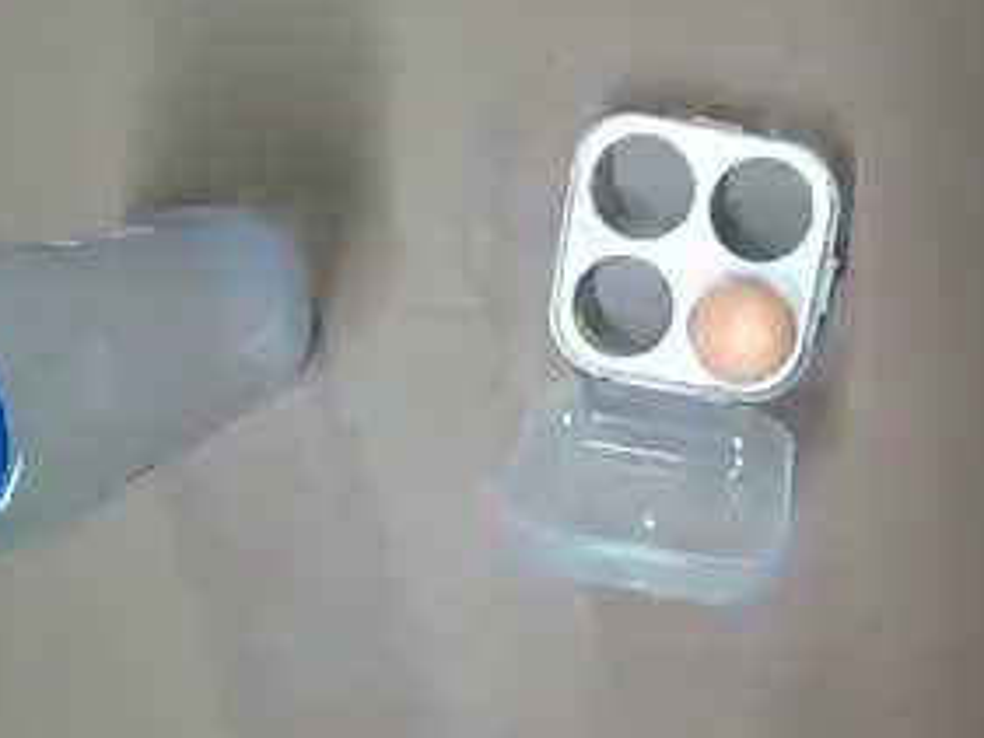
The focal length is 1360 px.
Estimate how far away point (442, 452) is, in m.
0.590
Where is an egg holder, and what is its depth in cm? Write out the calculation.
Position in the image: (653, 470)
Opposite edges: (552, 333), (793, 381)
Apparent span = √((793 - 552)² + (381 - 333)²) = 246 px
Actual span ≈ 9.8 cm
Depth = focal length · actual span / apparent span = 1360 · 9.8 / 246 = 54.2 cm
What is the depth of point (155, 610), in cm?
61.6
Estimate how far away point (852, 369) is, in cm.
57.3
